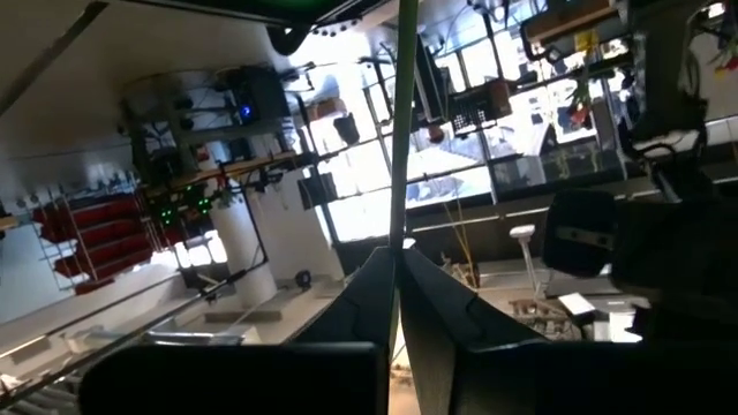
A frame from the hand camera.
Let me know the depth of pixel (x=524, y=175). No need to be exact. Don't use digits. Answer: Four hundred thirty centimetres
Find the depth of pixel (x=240, y=248). No need to be exact. Don't use digits. Answer: Four hundred seventy-eight centimetres
Pixel (x=275, y=273) is how far from the camera? No need to be exact. Don't use digits. Answer: Five hundred fourteen centimetres
